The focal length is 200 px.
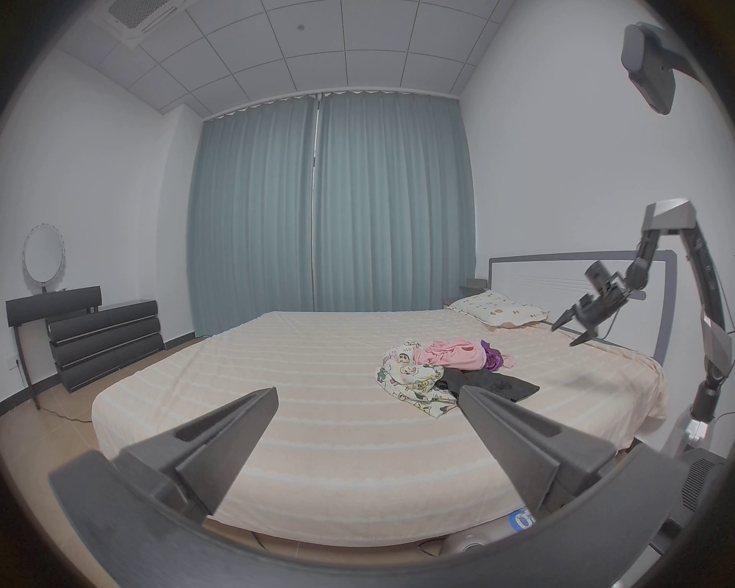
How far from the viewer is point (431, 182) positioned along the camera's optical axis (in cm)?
185.5

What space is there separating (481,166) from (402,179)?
838 mm

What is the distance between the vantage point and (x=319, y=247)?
192.3 cm

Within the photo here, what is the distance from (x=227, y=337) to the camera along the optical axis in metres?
0.942

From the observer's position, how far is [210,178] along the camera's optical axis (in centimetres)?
179.3

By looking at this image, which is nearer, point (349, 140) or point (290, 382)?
point (290, 382)

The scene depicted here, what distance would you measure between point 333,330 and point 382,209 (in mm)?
1337

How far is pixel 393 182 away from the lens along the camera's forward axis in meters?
1.848

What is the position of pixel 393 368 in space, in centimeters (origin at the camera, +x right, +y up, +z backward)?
(8.0, -22.3, -56.9)

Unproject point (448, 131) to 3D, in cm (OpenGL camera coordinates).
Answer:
(94.1, 185.2, -177.6)

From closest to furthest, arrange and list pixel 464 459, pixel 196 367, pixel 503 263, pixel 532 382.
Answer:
pixel 464 459
pixel 532 382
pixel 196 367
pixel 503 263

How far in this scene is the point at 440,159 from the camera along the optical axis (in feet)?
5.975

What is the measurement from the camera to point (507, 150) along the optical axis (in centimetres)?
121.2

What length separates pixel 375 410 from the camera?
44.8 cm

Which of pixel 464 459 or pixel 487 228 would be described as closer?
pixel 464 459

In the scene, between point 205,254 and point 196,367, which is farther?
point 205,254

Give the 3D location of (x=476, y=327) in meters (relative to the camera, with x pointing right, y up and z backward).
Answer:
(0.659, -0.200, -1.092)

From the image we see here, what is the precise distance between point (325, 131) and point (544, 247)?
90.57 inches

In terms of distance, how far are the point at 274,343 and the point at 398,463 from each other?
783 mm

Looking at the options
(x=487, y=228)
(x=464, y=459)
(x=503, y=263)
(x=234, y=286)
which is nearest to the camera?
(x=464, y=459)

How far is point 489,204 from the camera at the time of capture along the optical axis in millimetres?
1605

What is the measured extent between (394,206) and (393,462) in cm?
199.0

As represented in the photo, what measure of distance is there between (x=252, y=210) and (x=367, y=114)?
1666mm
